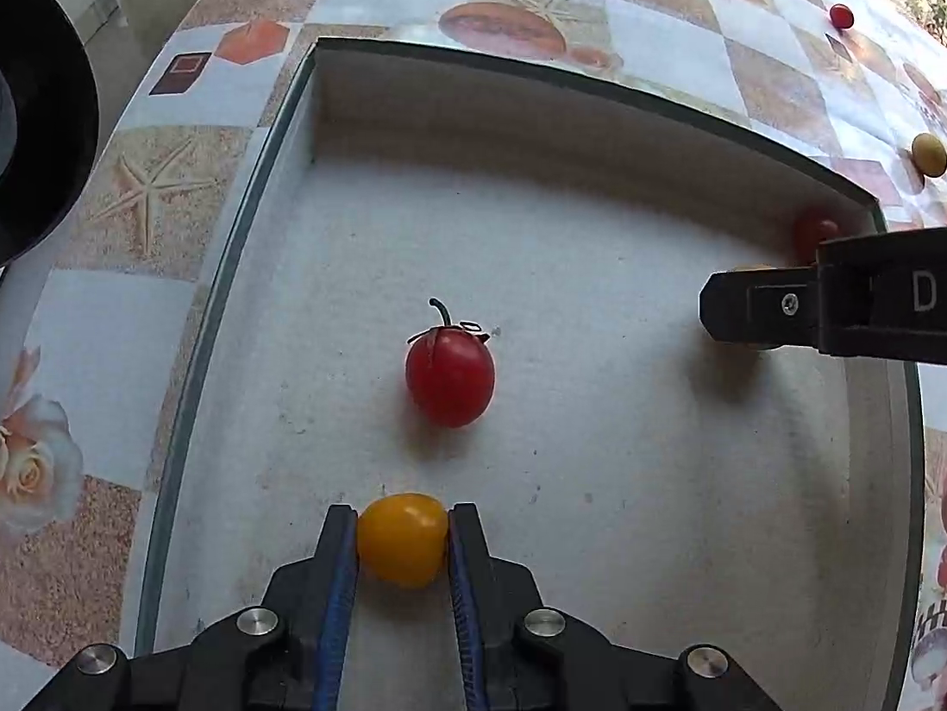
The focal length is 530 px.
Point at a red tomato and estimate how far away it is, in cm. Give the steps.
Position in the image: (448, 372)
Endpoints: (427, 416), (472, 325)
Span in the image = √((472 − 427)² + (416 − 325)²) = 102 px
Physical span ≈ 2.5 cm
Depth = focal length × physical span / span in the image = 530 × 2.5 / 102 = 13.0 cm
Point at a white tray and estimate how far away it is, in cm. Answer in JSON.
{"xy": [683, 488], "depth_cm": 13.4}
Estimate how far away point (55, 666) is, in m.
0.120
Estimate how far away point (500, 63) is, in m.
0.136
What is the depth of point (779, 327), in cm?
11.0
